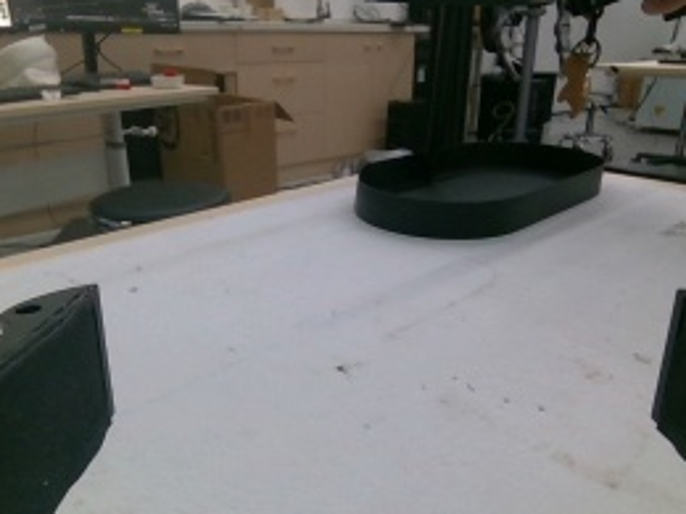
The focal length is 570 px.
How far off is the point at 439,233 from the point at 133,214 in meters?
0.904

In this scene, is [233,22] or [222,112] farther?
[233,22]

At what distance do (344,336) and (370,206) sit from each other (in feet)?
0.624

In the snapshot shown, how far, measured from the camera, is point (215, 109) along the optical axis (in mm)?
2317

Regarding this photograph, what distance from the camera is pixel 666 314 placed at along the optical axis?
327 mm

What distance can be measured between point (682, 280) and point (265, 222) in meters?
0.305

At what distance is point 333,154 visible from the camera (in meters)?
3.353

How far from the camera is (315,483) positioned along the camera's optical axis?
0.649 feet

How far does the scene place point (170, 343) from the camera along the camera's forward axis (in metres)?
0.288

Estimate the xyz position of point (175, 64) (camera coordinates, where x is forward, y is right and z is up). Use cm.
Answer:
(257.3, -75.3, 86.2)

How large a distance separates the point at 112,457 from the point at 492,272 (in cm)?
26.2

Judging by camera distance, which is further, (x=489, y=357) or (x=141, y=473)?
(x=489, y=357)

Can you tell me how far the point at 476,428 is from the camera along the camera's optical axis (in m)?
0.228

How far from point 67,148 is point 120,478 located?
6.742 ft

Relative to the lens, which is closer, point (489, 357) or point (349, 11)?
point (489, 357)

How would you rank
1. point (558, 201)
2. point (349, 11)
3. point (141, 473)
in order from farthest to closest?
point (349, 11) → point (558, 201) → point (141, 473)

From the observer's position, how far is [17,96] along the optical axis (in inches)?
55.86

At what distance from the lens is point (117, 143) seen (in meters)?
2.013

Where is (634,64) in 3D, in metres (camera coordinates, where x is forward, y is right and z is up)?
(1.977, 0.980, 0.647)

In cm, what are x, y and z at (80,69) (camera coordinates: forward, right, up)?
(202.1, -93.3, 66.4)

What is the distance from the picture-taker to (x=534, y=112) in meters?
3.770

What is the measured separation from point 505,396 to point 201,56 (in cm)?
268.8

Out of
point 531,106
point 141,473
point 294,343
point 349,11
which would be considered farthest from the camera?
point 531,106
